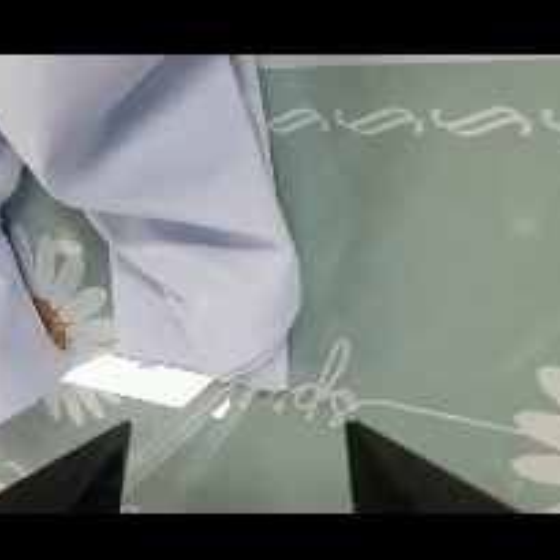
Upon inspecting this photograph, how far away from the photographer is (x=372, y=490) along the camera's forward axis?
170 millimetres

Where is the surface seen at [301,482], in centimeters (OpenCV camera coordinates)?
(1.1, 10.1, 31.0)

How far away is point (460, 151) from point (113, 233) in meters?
0.15

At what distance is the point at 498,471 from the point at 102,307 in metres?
0.21

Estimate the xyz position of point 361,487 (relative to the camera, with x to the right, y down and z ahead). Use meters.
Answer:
(0.024, 0.060, 0.179)

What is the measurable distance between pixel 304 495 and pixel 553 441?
0.12 metres

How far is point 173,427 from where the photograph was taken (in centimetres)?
33.8

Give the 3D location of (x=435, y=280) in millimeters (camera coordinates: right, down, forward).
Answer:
(60, 0, 248)

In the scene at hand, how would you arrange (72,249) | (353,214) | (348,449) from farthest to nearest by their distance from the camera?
1. (72,249)
2. (353,214)
3. (348,449)

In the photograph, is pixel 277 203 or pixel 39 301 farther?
pixel 39 301

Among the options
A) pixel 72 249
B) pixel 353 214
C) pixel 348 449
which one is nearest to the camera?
pixel 348 449

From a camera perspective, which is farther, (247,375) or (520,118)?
(247,375)

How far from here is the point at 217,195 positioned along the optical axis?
0.26 m

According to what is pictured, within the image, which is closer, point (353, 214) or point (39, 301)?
point (353, 214)

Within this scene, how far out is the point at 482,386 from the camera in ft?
0.83

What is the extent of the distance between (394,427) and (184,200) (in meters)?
0.13

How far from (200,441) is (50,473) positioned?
0.19 m

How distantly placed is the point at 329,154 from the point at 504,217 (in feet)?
0.23

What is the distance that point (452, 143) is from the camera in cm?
23.1

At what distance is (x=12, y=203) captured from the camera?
0.34 metres

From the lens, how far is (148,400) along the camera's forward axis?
0.34 meters

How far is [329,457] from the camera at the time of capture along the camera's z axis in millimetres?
298

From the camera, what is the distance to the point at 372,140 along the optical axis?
0.24m
